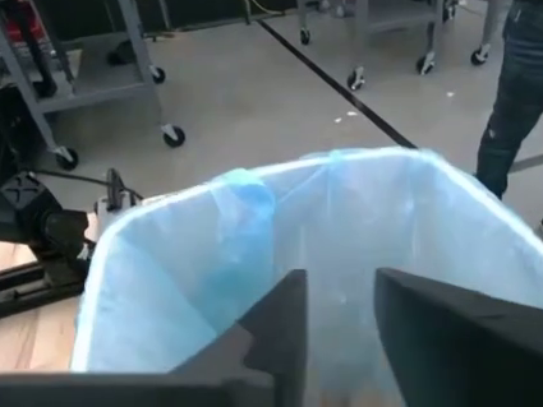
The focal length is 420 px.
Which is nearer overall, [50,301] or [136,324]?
[136,324]

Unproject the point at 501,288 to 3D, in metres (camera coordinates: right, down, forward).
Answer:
(0.106, 0.039, 0.181)

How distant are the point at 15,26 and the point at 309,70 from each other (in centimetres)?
192.4

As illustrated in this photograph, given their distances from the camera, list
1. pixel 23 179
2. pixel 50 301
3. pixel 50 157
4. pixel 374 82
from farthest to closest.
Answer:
pixel 374 82, pixel 50 157, pixel 50 301, pixel 23 179

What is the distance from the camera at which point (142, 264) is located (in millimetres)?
205

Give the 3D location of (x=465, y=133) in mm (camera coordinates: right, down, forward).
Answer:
(1103, -398, 2277)

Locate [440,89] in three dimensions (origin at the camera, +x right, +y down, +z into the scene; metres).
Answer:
(1.156, -0.777, 2.764)

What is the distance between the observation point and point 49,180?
2.31 metres

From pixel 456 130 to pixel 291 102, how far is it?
3.585 feet

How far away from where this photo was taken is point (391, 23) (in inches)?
108.96

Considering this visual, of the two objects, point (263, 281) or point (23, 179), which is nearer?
point (263, 281)

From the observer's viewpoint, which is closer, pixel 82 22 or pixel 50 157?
pixel 50 157

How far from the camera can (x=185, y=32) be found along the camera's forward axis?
447.6 centimetres

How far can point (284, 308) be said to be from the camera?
0.262 feet

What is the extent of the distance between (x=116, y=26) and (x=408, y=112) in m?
2.62

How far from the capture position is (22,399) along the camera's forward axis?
0.04 meters

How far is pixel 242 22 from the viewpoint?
457.6cm

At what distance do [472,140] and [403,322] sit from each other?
2411 millimetres

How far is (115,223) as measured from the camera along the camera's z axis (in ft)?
0.66

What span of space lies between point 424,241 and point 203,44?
4236 millimetres

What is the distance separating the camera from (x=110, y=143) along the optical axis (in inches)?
102.66

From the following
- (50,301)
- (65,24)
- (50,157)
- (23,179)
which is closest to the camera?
(23,179)

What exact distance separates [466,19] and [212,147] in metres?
2.92
